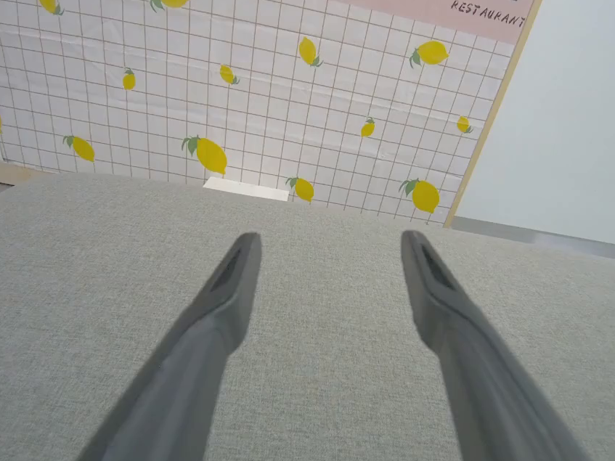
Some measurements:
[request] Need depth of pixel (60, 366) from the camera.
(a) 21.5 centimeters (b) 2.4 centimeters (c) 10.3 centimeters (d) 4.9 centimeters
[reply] (a) 21.5 centimeters
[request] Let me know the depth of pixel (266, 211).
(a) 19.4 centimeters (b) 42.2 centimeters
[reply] (b) 42.2 centimeters
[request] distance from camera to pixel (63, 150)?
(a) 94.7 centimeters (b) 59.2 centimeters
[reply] (a) 94.7 centimeters
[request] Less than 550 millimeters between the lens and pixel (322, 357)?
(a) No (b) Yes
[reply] (b) Yes
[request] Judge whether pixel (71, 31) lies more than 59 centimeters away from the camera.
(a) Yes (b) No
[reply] (a) Yes
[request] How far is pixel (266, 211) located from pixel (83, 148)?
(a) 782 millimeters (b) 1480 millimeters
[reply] (a) 782 millimeters
